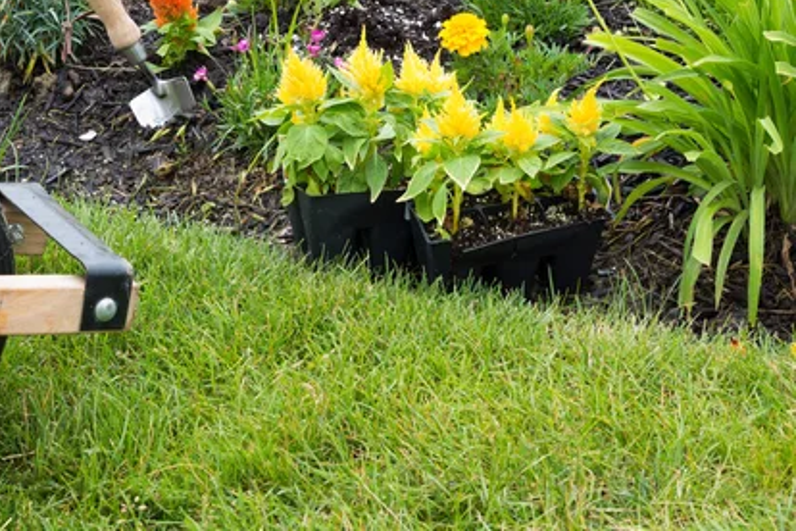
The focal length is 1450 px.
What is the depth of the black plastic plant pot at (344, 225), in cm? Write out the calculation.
Opposite edges: (291, 230), (411, 230)
Physical size: about 24.4 cm
Size in the image = 411 - 291 = 120 px
Distance from the camera = focal length * physical size / size in the image = 1450 * 24.4 / 120 = 294.8 cm
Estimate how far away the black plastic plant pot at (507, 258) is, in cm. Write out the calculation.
Opposite edges: (414, 249), (594, 258)
Physical size: about 35.6 cm
Size in the image = sqrt((594 - 414)^2 + (258 - 249)^2) = 180 px
Distance from the camera = focal length * physical size / size in the image = 1450 * 35.6 / 180 = 286.8 cm
